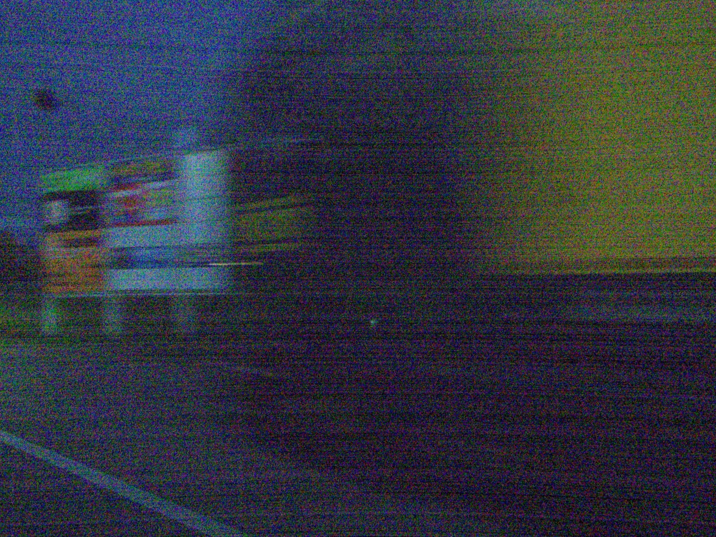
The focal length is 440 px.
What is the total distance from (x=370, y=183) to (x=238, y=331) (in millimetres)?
1823

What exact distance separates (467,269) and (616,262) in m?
0.80

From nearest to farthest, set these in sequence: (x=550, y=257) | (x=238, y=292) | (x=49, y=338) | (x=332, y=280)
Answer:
1. (x=550, y=257)
2. (x=332, y=280)
3. (x=238, y=292)
4. (x=49, y=338)

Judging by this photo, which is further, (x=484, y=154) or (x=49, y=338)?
(x=49, y=338)

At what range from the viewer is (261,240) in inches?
145

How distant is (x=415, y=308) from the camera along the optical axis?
2840 millimetres

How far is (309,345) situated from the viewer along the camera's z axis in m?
4.21

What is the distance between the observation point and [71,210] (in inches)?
413

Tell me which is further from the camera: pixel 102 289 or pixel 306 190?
pixel 102 289

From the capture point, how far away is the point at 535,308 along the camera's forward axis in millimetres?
2342

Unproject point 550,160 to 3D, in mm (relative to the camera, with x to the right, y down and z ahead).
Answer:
(1032, -555, 2319)

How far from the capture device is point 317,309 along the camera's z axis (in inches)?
134

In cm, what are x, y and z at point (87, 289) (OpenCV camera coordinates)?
(-627, 48, 1048)

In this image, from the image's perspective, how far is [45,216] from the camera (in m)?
10.6

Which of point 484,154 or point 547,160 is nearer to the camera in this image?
point 547,160

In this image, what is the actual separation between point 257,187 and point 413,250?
5.24ft

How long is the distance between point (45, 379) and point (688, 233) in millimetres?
8181

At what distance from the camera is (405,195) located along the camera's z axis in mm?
2845

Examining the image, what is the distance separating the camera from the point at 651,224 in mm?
2051

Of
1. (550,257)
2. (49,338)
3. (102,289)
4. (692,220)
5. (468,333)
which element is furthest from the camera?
(102,289)

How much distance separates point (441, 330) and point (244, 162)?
225cm

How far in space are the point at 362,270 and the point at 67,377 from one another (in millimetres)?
6187

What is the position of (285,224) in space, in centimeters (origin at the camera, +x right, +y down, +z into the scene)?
(-56, -33, 346)
